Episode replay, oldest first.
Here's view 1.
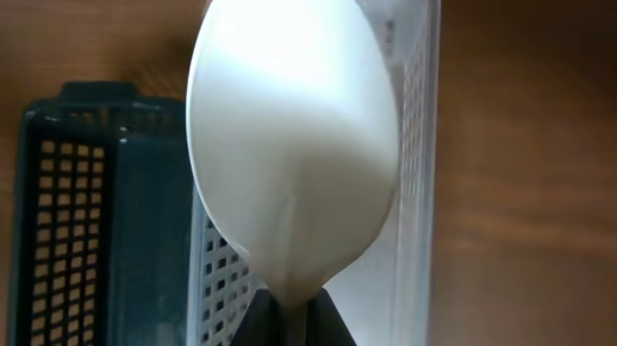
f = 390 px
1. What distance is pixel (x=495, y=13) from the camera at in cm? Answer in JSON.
{"value_cm": 27.1}
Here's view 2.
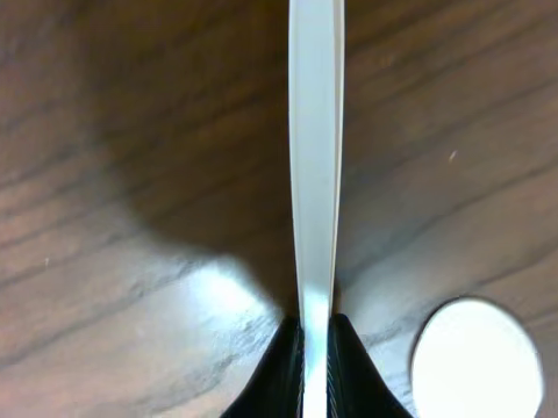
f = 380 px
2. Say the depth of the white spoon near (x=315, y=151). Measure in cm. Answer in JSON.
{"value_cm": 7.6}
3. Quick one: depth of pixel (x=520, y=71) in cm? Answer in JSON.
{"value_cm": 7.0}
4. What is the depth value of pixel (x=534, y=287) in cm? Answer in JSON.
{"value_cm": 9.5}
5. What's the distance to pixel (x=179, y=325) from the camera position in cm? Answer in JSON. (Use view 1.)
{"value_cm": 30.3}
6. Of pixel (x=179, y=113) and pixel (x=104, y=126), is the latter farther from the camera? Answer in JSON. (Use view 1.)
{"value": true}
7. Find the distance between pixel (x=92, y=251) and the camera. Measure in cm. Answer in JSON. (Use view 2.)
{"value_cm": 8.9}
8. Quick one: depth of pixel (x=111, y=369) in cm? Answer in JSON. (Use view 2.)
{"value_cm": 10.9}
